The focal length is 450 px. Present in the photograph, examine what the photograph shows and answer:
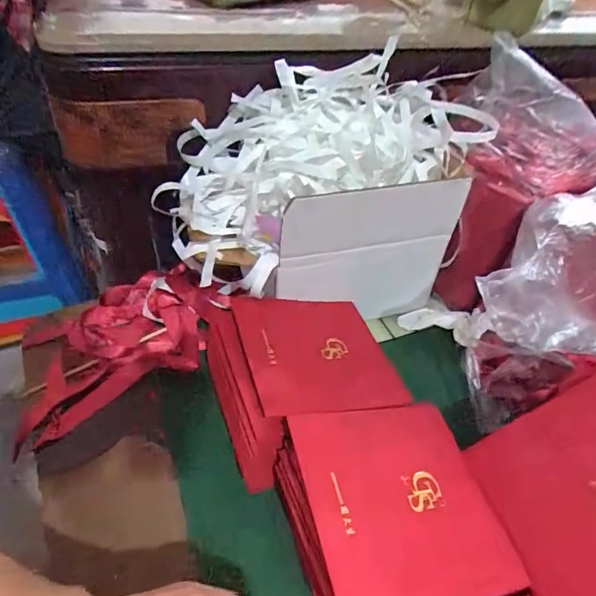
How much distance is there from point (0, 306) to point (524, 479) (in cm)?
95.6

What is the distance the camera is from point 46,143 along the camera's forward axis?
0.682 m

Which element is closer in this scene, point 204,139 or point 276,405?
point 276,405

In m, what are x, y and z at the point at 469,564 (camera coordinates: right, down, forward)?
(0.115, 0.179, 0.300)

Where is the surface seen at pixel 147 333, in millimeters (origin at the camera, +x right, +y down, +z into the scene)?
(-164, 39, 485)

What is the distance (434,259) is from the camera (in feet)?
1.581

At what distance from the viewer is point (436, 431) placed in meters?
0.367

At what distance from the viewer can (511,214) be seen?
469 millimetres

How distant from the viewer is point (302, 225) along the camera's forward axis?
0.401 meters

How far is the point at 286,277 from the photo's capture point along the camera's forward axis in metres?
0.448

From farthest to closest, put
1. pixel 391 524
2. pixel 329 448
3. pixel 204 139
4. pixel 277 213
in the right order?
pixel 204 139 → pixel 277 213 → pixel 329 448 → pixel 391 524

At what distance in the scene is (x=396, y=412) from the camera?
37.7cm

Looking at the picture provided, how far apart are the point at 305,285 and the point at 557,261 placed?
0.228 meters

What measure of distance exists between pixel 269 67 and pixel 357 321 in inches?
10.90

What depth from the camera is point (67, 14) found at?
523mm

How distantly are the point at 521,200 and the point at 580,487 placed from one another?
0.275 m

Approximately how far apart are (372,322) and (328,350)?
13.2cm

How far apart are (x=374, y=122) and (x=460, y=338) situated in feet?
0.831

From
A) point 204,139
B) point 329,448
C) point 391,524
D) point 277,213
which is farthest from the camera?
point 204,139

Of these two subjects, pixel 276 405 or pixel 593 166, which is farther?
pixel 593 166

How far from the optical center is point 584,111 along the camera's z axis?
1.479ft

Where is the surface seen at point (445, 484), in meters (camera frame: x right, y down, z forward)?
(0.110, 0.139, 0.333)

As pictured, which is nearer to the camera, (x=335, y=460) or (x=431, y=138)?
(x=335, y=460)
